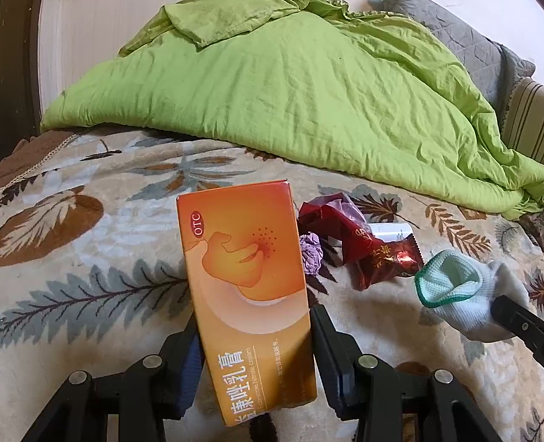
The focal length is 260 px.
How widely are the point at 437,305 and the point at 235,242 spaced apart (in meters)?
0.14

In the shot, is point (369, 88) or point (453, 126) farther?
point (453, 126)

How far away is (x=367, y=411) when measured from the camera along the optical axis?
5.2 centimetres

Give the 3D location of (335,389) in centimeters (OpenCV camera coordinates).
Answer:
(2.0, 5.2, 6.8)

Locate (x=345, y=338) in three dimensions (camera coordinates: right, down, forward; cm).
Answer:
(2.8, 4.4, 8.9)

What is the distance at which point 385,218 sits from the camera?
1.122ft

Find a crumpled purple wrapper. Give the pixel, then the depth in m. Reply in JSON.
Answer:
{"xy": [310, 252], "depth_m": 0.216}

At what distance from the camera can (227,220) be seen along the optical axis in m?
0.10

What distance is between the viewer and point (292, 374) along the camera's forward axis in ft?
0.31

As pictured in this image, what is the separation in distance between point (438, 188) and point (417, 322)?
13.36 inches

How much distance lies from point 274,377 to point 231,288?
0.04 meters

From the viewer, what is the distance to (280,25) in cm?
44.3

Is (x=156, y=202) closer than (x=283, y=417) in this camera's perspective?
No

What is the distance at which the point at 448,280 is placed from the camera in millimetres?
151

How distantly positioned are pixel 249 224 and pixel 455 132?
0.69 meters

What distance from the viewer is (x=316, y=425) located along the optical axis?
0.381 ft

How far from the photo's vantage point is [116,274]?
176 millimetres

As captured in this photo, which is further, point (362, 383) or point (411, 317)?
point (411, 317)

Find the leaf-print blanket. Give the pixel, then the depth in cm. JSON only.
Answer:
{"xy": [62, 301], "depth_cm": 14.3}

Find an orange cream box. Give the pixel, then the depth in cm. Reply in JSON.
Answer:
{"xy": [247, 301], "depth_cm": 9.6}
